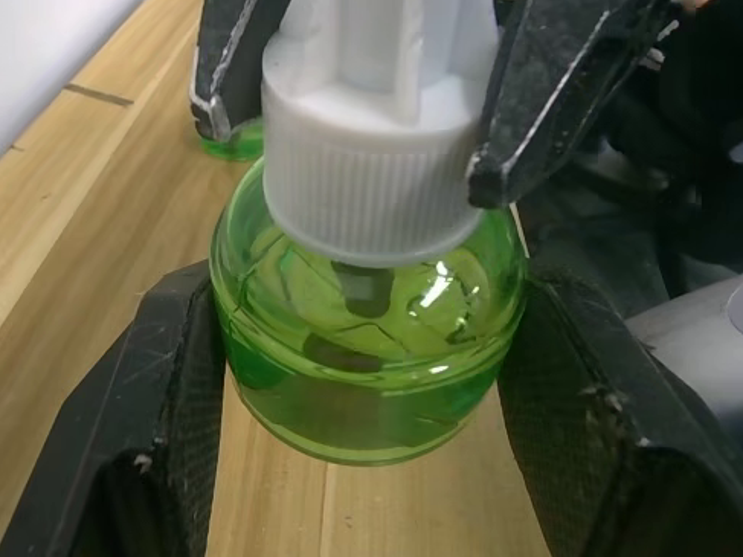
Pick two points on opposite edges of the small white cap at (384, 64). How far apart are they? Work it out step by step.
Physical size ≈ 2.3 cm
Edge pixels: (264, 64), (492, 64)
Apparent size = 492 - 264 = 228 px
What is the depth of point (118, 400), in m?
0.06
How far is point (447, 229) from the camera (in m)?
0.06
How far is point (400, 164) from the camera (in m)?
0.06
